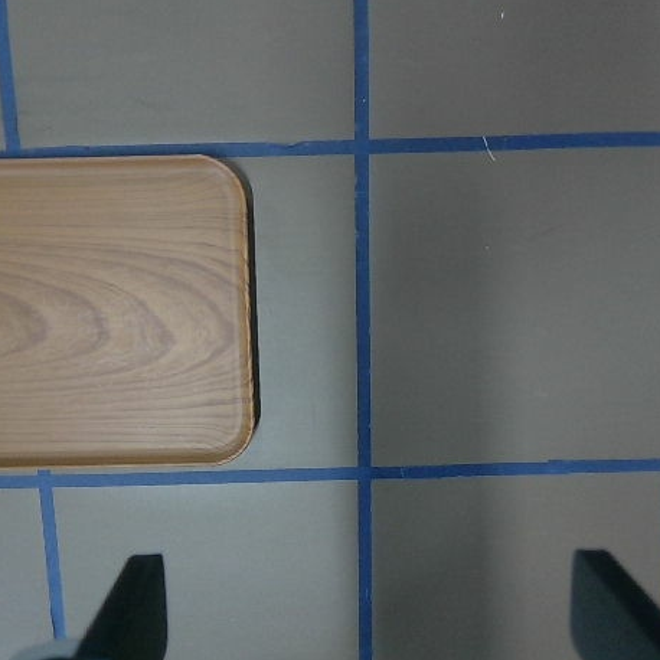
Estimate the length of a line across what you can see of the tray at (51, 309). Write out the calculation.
Actual span ≈ 22.2 cm
Edge pixels: (46, 160), (52, 464)
Span in pixels = √((52 − 46)² + (464 − 160)²) = 304 px
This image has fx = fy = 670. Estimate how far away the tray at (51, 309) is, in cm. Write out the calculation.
Depth = focal length × actual span / span in pixels = 670 × 22.2 / 304 = 48.9 cm
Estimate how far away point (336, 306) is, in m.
0.48
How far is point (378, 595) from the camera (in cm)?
52.2
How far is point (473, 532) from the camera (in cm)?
51.2
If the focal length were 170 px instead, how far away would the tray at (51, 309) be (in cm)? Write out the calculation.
Depth = focal length × actual span / span in pixels = 170 × 22.2 / 304 = 12.4 cm
